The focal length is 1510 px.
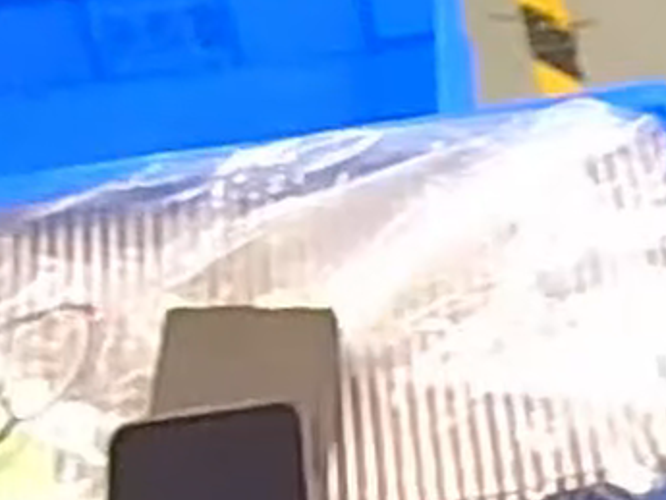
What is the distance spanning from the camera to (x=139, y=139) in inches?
40.77

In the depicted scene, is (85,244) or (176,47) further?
(176,47)

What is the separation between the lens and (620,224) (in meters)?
0.66

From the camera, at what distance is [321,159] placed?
0.67 m

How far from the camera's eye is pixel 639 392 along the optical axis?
1.947ft

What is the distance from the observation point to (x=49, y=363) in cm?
66.5

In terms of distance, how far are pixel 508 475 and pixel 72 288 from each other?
21.8cm

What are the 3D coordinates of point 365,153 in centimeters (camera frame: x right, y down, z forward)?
(1.5, -4.2, 67.5)

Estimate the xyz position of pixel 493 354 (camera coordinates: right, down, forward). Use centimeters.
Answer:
(6.7, 4.3, 62.6)

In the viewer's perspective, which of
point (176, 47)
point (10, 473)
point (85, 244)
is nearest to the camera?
point (10, 473)

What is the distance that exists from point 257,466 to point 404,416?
0.08 metres

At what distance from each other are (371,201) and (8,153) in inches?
17.02

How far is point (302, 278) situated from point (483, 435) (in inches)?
4.53

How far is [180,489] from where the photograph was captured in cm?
57.0

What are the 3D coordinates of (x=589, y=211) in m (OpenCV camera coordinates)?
(0.113, -0.017, 0.659)

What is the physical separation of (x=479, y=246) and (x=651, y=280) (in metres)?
0.08

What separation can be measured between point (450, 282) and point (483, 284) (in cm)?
1.4

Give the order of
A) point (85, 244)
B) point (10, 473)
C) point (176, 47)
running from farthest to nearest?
1. point (176, 47)
2. point (85, 244)
3. point (10, 473)

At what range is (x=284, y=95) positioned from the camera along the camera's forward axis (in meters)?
1.03

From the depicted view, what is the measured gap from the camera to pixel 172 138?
3.389 feet

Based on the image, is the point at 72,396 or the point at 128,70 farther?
the point at 128,70

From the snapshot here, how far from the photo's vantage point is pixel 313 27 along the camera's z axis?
1023 mm
